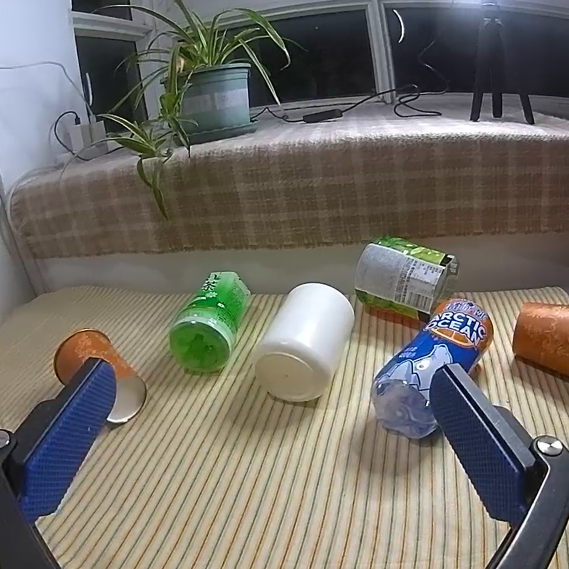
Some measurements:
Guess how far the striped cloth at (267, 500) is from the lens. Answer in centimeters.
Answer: about 23.2 cm
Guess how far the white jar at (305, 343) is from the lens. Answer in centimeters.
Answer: about 30.4 cm
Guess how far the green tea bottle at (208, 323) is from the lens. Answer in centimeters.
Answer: about 35.7 cm
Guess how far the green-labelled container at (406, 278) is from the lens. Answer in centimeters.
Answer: about 37.5 cm
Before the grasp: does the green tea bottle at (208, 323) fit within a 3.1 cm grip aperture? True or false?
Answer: false
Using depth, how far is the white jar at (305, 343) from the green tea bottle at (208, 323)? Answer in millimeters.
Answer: about 103 mm
